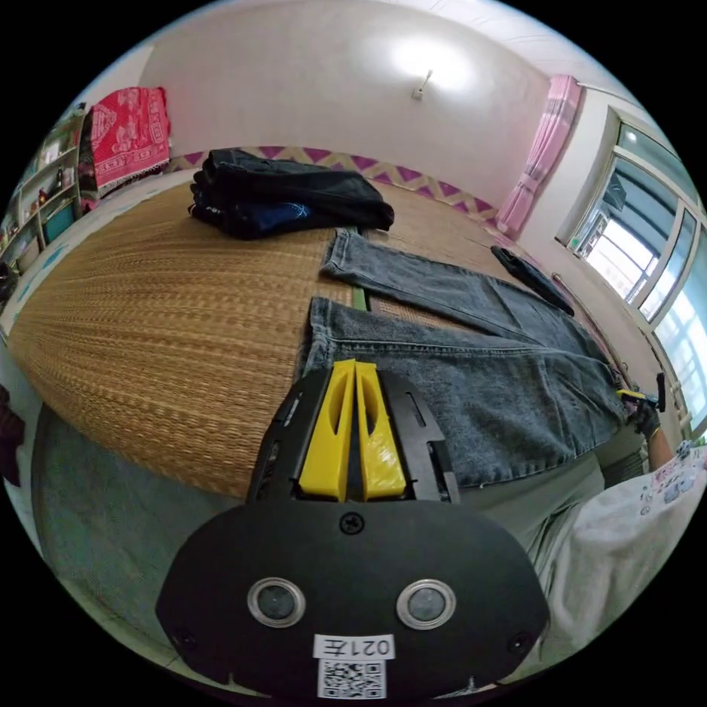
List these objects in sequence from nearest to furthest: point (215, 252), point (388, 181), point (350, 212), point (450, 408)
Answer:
point (450, 408), point (215, 252), point (350, 212), point (388, 181)

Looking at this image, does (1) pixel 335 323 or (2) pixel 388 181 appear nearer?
(1) pixel 335 323

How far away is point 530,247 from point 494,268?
5.048 ft

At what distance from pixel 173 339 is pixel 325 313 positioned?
17.4 centimetres

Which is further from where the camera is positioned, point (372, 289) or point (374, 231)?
point (374, 231)

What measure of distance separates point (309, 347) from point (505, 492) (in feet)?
0.928

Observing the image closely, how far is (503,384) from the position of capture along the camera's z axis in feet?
0.847

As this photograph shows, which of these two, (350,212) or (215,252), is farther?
(350,212)

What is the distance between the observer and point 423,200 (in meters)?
1.276

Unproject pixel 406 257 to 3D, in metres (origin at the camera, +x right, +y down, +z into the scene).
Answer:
(0.117, -0.215, 0.441)

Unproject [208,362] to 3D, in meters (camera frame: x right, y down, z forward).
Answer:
(-0.140, 0.007, 0.178)

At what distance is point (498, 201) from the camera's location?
1577mm

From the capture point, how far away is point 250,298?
0.801 ft

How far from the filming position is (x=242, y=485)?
0.128 m

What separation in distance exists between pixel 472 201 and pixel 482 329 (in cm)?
222.6

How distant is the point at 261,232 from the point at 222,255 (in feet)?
0.265

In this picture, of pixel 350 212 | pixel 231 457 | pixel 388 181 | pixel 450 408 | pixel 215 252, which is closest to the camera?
pixel 231 457

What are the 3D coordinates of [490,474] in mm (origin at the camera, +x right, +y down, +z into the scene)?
(150, 132, 181)

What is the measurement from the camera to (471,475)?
176 mm

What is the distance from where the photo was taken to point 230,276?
0.264m

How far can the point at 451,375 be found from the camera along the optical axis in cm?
24.1

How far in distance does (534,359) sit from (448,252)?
0.419 m

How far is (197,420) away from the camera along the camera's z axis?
14.4 centimetres
